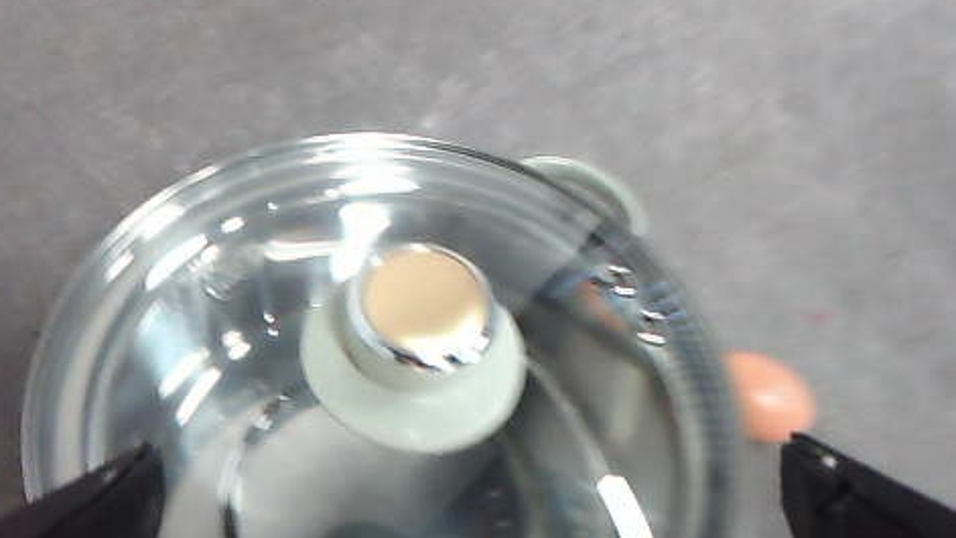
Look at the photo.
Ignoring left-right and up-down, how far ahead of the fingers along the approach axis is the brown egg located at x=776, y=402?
For the fingertips to be even with the brown egg located at x=776, y=402, the arm must advance 30.0 cm.
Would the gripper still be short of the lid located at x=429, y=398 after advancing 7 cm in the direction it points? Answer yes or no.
Yes.
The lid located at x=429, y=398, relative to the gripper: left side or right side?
The lateral correction needed for the lid located at x=429, y=398 is to the left.
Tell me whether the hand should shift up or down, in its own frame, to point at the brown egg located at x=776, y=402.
For pointing at the brown egg located at x=776, y=402, the required vertical shift in the tool frame is down.
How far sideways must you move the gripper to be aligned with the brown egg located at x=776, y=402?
With respect to the gripper tips, the lateral displacement of the brown egg located at x=776, y=402 is 15.2 cm right.
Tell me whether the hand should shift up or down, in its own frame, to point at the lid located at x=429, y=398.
For pointing at the lid located at x=429, y=398, the required vertical shift in the gripper's own frame is down.
